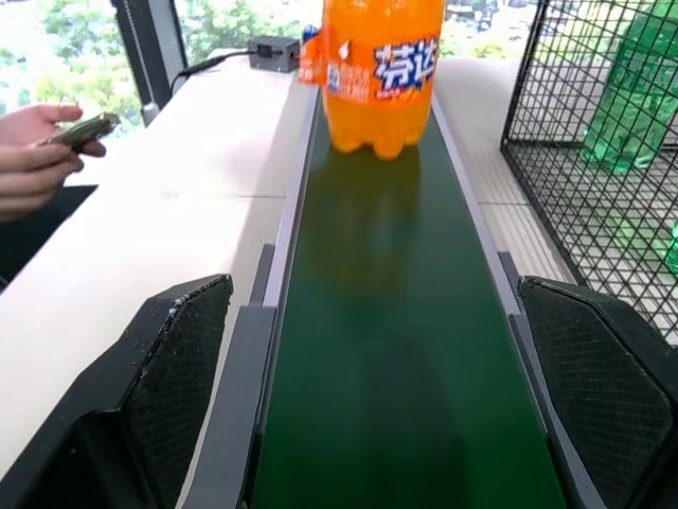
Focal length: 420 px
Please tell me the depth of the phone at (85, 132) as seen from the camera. 0.376 metres
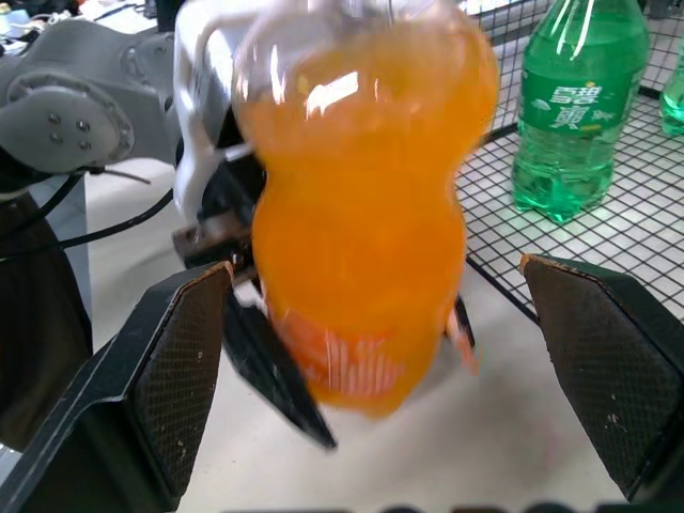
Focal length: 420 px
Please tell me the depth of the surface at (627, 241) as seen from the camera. 0.256 metres
